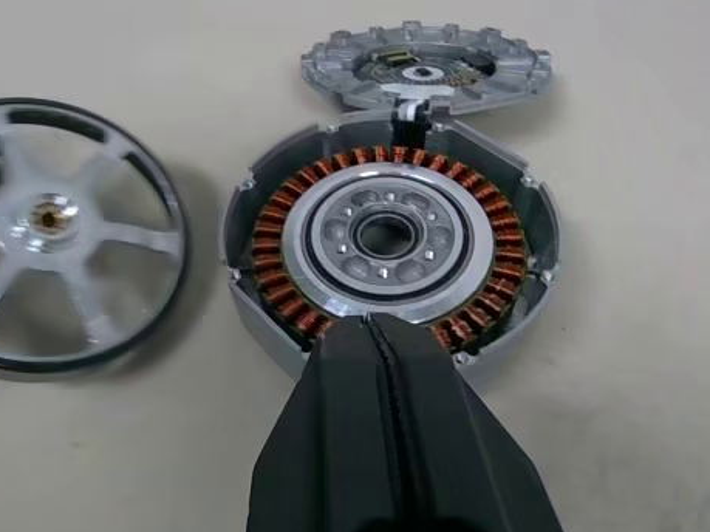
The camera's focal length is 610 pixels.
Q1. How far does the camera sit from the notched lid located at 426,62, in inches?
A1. 9.3 inches

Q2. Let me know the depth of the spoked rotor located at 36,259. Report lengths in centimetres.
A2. 16.2 centimetres

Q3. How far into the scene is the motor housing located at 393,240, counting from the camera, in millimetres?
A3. 177 millimetres

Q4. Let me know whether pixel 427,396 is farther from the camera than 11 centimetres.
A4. nope

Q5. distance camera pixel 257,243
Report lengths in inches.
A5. 6.8 inches

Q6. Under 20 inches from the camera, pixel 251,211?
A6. yep

